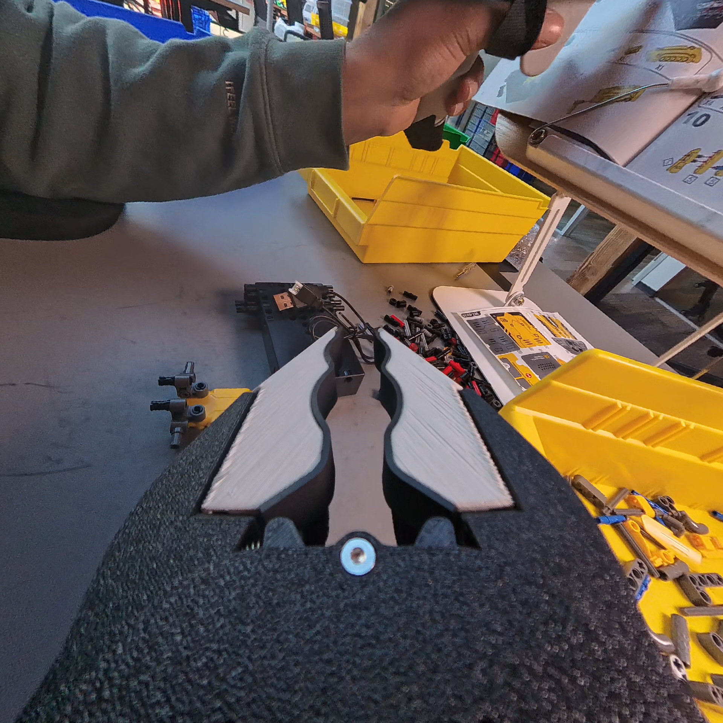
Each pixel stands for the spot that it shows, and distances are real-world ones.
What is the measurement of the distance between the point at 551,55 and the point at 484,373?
23.7 cm

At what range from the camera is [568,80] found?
0.751 feet

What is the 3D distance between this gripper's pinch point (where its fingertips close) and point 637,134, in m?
0.23

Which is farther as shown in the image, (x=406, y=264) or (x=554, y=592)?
(x=406, y=264)

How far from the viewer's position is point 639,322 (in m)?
2.42

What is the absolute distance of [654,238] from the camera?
19.8 centimetres

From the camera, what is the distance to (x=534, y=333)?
0.34 m

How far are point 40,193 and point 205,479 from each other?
296mm

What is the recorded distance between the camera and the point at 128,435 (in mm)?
163

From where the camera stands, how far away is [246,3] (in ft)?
11.05

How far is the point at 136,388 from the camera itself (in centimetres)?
18.1

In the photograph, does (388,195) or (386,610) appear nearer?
(386,610)

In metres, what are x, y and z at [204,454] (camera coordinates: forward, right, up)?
(0.074, -0.038, -0.023)

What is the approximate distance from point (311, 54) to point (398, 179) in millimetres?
112

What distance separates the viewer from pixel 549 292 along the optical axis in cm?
47.0

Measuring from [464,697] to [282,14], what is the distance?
5598 millimetres

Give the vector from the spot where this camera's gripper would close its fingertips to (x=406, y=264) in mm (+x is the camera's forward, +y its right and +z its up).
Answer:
(237, 58, 110)

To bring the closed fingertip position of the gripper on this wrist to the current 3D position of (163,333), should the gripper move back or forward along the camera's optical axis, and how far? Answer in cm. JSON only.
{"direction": "forward", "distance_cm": 6.0}

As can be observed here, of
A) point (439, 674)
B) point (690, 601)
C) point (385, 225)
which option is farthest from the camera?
point (385, 225)

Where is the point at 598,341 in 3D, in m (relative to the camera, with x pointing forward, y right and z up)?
(0.406, 0.317, 0.026)

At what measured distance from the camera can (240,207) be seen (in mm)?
366

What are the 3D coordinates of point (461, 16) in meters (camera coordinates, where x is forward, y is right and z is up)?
(0.185, 0.061, 0.210)

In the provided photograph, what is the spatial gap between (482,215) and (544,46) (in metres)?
0.18

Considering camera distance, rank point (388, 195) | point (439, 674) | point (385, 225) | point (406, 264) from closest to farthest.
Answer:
point (439, 674)
point (388, 195)
point (385, 225)
point (406, 264)

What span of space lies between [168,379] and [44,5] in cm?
24.2

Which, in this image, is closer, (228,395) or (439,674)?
(439,674)

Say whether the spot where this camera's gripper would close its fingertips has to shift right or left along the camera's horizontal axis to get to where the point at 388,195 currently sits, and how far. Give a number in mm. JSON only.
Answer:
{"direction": "right", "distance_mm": 26}
